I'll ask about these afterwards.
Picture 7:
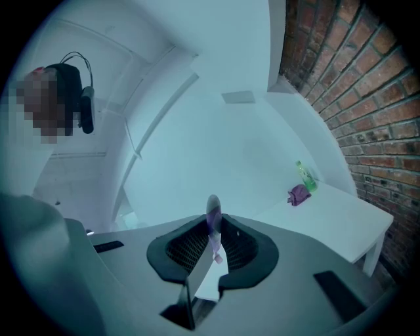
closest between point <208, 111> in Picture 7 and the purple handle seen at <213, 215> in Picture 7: The purple handle seen at <213, 215> in Picture 7
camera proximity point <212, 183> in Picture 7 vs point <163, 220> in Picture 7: Point <212, 183> in Picture 7
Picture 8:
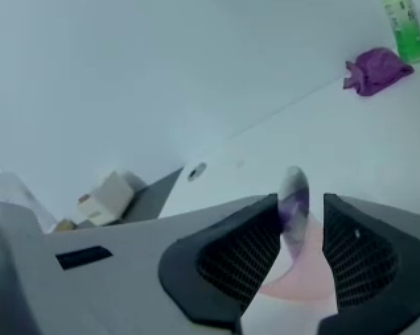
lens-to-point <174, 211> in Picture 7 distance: 100.8 cm
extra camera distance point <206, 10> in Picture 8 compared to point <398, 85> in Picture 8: 16.7 cm
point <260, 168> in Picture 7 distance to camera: 66.1 cm
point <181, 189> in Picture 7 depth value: 94.2 cm
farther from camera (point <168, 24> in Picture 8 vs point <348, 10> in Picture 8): Point <168, 24> in Picture 8
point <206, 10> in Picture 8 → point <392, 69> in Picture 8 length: 44.6 cm
